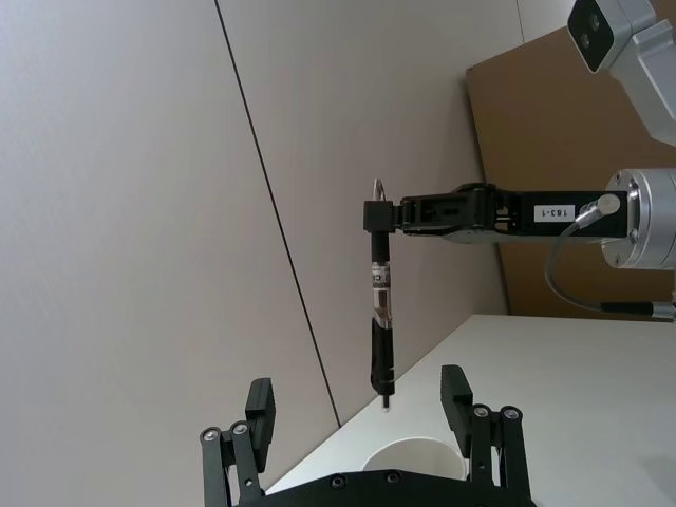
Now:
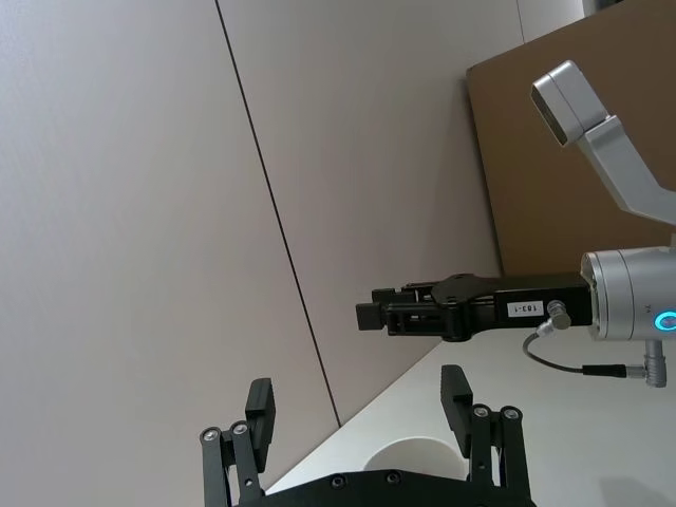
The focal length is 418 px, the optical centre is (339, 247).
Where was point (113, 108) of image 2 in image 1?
[113, 109]
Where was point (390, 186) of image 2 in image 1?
[390, 186]
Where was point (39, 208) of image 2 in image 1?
[39, 209]
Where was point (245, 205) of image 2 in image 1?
[245, 206]
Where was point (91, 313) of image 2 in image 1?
[91, 314]
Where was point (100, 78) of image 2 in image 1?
[100, 80]
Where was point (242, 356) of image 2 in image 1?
[242, 356]
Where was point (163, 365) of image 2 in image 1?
[163, 366]
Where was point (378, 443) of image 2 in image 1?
[378, 443]
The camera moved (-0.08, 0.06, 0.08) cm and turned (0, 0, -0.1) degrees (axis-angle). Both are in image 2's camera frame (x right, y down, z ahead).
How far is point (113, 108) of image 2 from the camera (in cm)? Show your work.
Same point in image 1: (113, 109)
Lens distortion: small
Corrected for the turn = (113, 109) rotated by (0, 0, 0.1) degrees = (113, 109)
Shift in y = 109 - 108 = 1 px, too small to triangulate
Estimated depth ~ 40.9 cm
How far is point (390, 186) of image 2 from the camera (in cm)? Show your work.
Same point in image 1: (390, 186)
Lens distortion: small
Corrected for the turn = (390, 186) rotated by (0, 0, 0.1) degrees = (390, 186)
Shift in x = 390 - 390 = 0 px, too small to triangulate
Estimated depth ~ 70.9 cm
